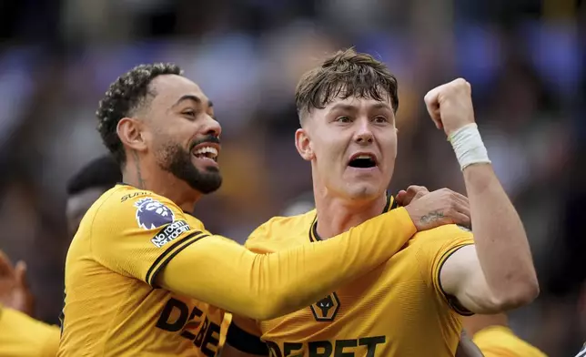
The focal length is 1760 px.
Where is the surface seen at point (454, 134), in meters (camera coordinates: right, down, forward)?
(0.67, -0.18, 7.35)

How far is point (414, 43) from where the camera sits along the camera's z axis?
20109mm

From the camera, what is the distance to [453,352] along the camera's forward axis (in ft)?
27.0

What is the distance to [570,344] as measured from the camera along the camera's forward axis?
16.6m

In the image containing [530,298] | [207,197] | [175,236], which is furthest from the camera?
[207,197]

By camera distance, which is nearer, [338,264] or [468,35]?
[338,264]

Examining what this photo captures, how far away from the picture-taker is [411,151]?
62.1 feet

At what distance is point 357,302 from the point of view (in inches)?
323

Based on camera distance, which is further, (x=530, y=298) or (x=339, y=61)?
(x=339, y=61)

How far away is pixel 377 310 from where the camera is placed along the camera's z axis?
8.07 m

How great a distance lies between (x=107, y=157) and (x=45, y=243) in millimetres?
7181

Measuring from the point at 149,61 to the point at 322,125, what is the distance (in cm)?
1310

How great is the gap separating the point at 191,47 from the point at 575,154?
5.56 metres

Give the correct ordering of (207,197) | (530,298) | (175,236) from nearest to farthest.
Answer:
(530,298) → (175,236) → (207,197)

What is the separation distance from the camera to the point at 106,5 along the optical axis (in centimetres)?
2295

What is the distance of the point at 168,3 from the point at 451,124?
15.8m

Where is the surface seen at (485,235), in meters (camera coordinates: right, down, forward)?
(0.76, 0.22, 6.94)

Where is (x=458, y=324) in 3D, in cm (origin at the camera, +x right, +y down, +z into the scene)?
(77, 68, 827)

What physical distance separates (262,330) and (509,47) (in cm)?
1146

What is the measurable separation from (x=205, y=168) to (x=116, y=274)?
140 cm

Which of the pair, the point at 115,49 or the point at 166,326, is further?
the point at 115,49

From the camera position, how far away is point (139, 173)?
1019 centimetres

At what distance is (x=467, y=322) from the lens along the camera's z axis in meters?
12.4
